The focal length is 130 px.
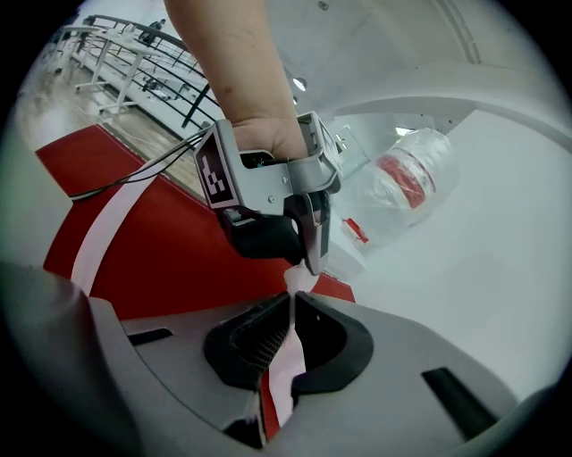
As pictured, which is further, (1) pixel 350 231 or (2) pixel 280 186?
(1) pixel 350 231

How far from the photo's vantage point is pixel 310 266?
0.146m

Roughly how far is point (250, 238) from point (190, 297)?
0.302 ft

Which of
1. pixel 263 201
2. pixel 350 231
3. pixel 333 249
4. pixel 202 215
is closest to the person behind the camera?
pixel 263 201

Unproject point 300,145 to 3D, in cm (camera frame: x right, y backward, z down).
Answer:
(0.7, -10.1, -6.7)

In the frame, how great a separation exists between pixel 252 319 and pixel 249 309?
0.038ft

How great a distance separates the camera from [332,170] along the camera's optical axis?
0.118m

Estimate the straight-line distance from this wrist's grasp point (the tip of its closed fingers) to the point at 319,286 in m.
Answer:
0.234

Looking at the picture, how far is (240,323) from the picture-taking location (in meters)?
0.060

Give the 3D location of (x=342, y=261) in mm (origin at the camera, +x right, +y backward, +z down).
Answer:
(151, -383, 106)

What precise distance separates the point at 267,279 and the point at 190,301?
0.386ft

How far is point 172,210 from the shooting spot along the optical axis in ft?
0.472

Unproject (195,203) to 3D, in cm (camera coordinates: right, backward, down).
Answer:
(-14.7, -17.7, -3.6)

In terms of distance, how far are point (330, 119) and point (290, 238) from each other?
13.875 feet

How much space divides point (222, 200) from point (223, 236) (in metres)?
0.117

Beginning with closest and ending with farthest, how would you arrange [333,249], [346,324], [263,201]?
[346,324] → [263,201] → [333,249]

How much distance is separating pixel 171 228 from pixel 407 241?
2.078ft

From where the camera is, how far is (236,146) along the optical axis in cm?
7.0

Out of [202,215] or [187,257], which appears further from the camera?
[202,215]

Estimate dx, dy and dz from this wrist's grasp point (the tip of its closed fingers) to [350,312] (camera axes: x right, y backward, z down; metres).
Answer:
(0.043, 0.036, 0.000)

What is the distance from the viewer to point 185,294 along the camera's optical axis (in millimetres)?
110

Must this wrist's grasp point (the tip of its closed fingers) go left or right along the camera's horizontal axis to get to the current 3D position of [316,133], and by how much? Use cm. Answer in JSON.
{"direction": "right", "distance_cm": 3.0}

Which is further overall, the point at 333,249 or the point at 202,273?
the point at 333,249

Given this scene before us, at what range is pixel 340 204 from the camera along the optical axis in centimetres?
40.8

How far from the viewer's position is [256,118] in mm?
83

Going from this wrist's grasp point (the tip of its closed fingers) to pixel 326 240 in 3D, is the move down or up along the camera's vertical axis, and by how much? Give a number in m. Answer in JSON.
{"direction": "up", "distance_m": 0.039}

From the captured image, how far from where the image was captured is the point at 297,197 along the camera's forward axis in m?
0.121
